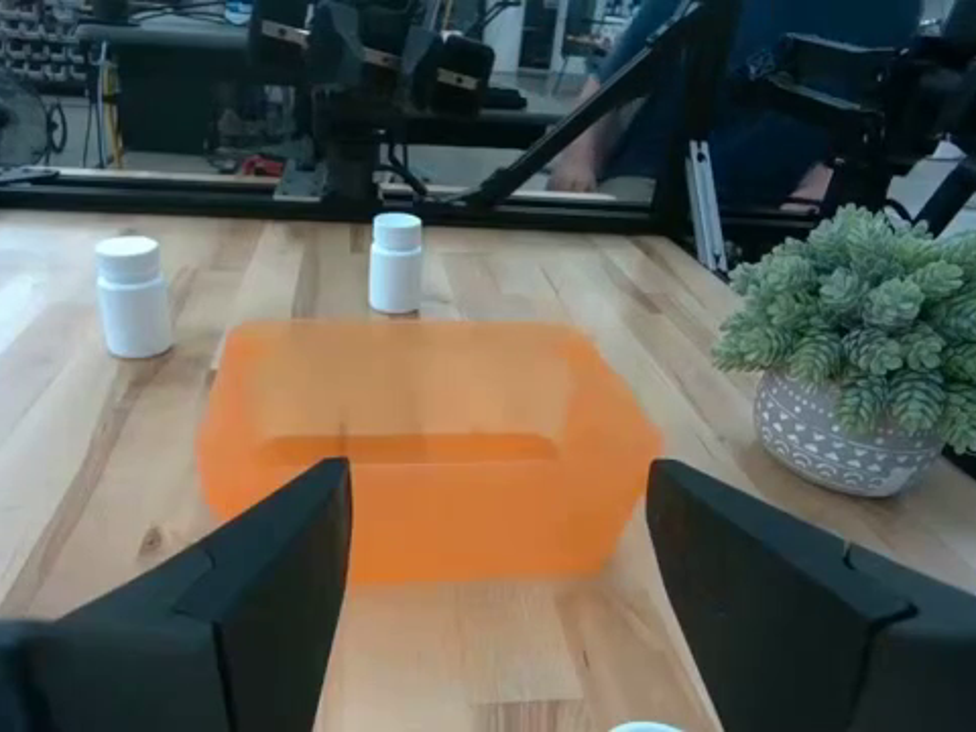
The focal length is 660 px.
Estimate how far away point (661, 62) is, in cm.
68.0
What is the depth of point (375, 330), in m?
0.348
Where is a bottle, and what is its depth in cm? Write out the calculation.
Position in the image: (133, 283)
Edge pixels: (124, 236), (141, 357)
Span in the image = sqrt((141 - 124)^2 + (357 - 236)^2) = 122 px
Physical span: about 7.8 cm
Distance from the camera = focal length * physical span / span in the image = 660 * 7.8 / 122 = 42.2 cm
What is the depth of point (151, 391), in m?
0.403
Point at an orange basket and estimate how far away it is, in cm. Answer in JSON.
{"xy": [480, 415], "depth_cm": 37.6}
